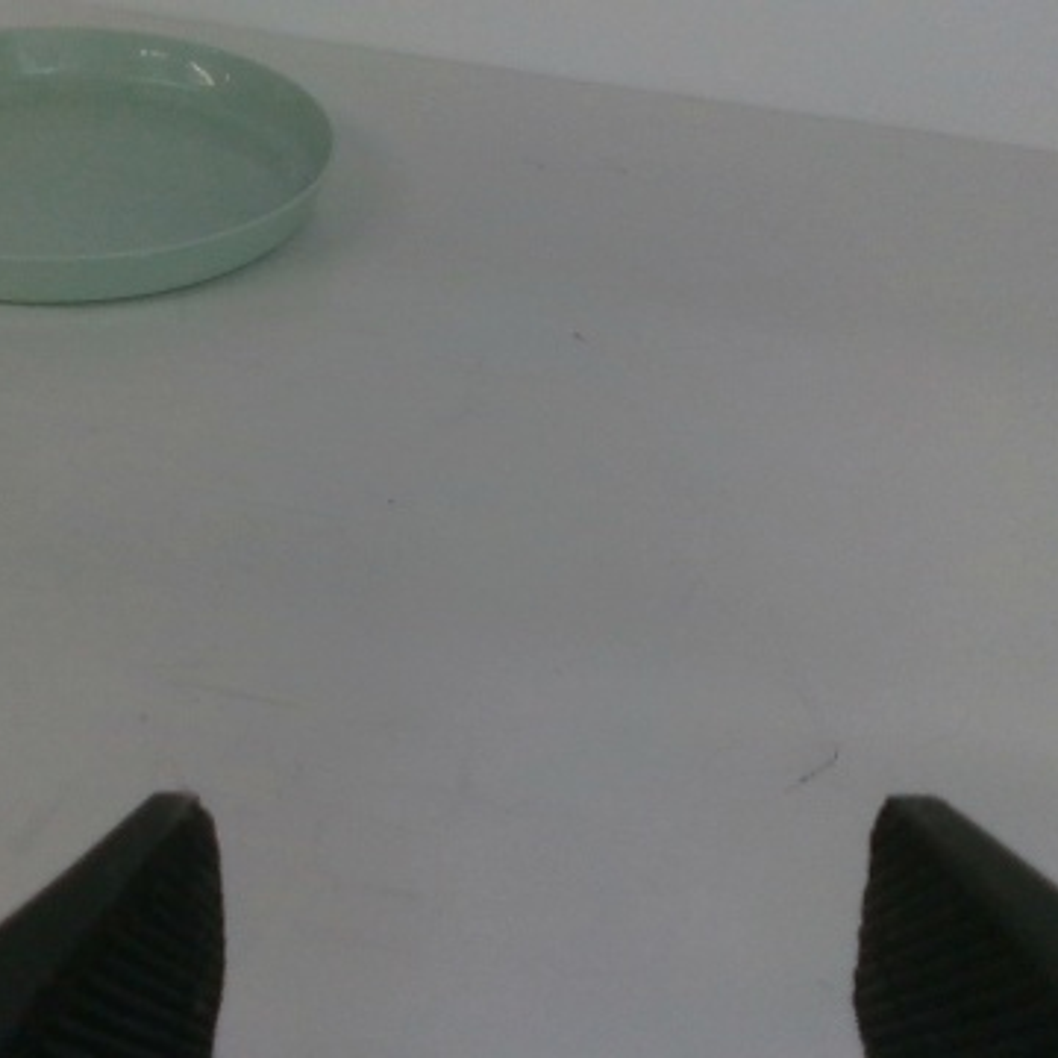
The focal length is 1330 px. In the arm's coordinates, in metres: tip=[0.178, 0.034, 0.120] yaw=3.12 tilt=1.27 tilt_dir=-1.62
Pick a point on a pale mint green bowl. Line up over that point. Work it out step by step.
Pale mint green bowl: pixel (16, 163)
Spot straight below the gripper: below the picture
Error right in the picture ~ -0.167 m
Error up in the picture ~ 0.382 m
Picture right, in the arm's axes = (cos(yaw), sin(yaw)) = (cos(3.12), sin(3.12)) = (-1.000, 0.022)
Picture up, in the arm's axes = (-sin(yaw), cos(yaw)) = (-0.022, -1.000)
Move = error right * picture right + error up * picture up = -0.167 * (-1.000, 0.022) + 0.382 * (-0.022, -1.000) = (0.159, -0.386) m
New position = tip + move = (0.178, 0.034) + (0.159, -0.386) = (0.337, -0.352) m
Length of the move = sqrt(0.159**2 + (-0.386)**2) = 0.417 m
Lined up already (within 0.02 m)? 0.417 >= 0.02, so no
